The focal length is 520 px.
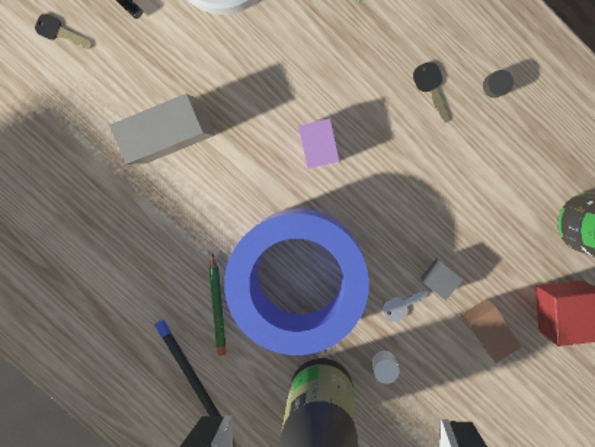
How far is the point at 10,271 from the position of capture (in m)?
0.484

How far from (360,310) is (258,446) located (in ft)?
0.574

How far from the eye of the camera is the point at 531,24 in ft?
1.404

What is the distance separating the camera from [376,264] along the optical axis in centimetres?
46.1

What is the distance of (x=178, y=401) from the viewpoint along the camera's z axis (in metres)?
0.489

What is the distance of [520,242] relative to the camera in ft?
1.479

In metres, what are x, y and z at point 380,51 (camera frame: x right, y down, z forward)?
(0.071, -0.146, 0.439)

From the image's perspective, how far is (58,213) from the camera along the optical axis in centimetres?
47.5

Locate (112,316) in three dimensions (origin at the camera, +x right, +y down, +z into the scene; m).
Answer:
(-0.164, 0.083, 0.483)

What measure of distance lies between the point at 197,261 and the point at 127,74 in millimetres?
170

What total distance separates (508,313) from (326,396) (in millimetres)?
185

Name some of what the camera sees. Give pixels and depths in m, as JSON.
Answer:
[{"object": "bottle", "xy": [319, 422], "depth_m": 0.369}, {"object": "cube", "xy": [441, 278], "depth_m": 0.436}, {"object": "block", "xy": [319, 143], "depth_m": 0.424}, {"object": "key", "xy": [400, 306], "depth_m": 0.461}, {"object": "cap", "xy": [384, 367], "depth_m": 0.450}, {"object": "pen", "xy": [217, 307], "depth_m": 0.467}]

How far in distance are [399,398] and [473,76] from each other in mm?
294

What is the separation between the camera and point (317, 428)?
365mm

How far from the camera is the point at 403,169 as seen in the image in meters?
0.450
